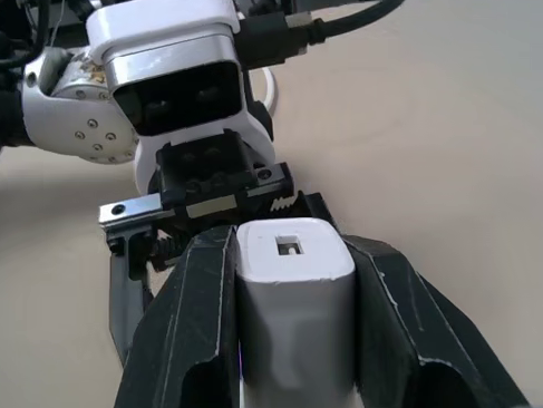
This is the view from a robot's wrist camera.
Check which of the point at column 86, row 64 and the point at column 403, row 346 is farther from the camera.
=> The point at column 86, row 64 sits farther back.
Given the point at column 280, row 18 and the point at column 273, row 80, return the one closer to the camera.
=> The point at column 280, row 18 is nearer.
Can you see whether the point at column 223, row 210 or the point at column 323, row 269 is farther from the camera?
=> The point at column 223, row 210 is further away.
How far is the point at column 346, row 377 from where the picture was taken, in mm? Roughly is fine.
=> Estimated at 82 mm.
